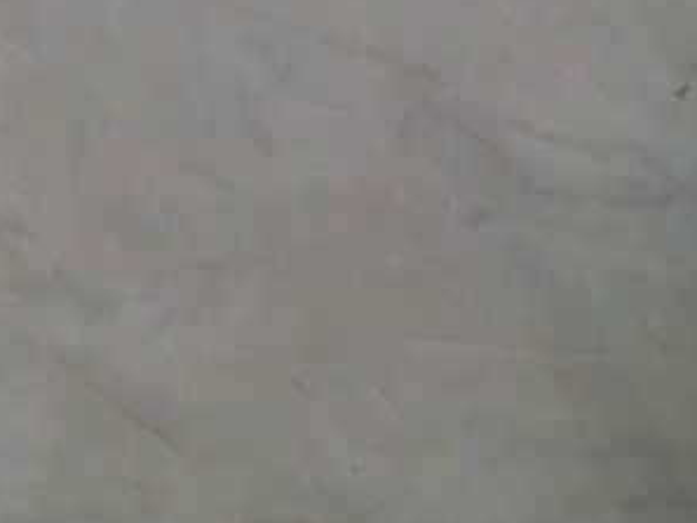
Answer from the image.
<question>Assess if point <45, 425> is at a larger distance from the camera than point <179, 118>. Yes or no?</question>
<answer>No</answer>
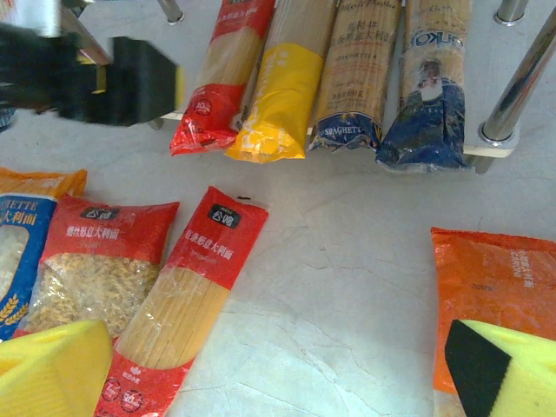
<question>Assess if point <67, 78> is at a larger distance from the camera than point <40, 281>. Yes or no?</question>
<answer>No</answer>
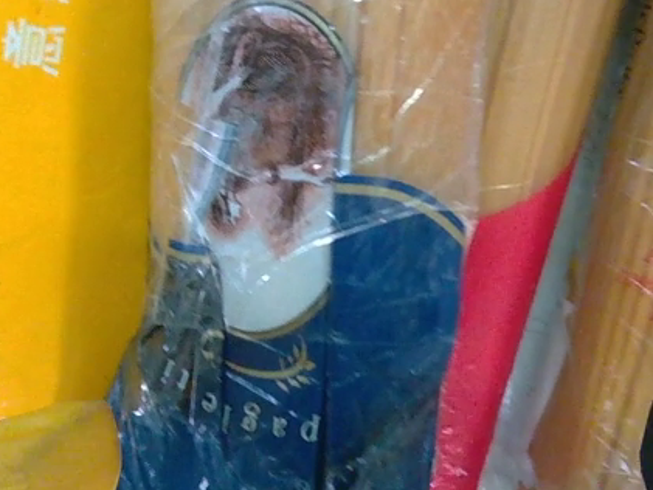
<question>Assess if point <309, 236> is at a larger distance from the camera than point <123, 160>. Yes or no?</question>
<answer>No</answer>
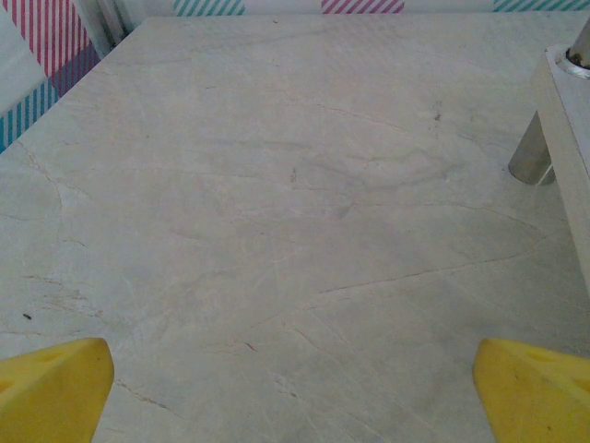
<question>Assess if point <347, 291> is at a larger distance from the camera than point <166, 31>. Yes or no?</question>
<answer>No</answer>
